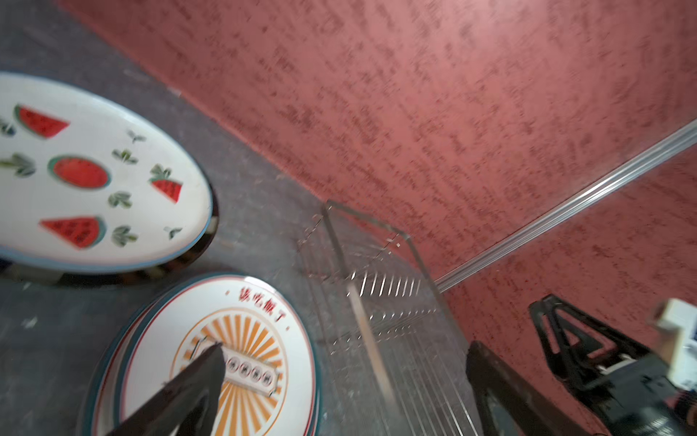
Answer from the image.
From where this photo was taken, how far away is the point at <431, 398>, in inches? About 19.0 in from the camera.
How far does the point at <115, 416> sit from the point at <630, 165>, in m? Roughly 1.123 m in a straight line.
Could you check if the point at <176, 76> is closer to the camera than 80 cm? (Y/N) Y
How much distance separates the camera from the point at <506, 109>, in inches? Depth: 21.6 in.
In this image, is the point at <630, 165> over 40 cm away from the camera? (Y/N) Y
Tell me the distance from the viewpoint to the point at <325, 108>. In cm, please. Looks like 51.3 cm.
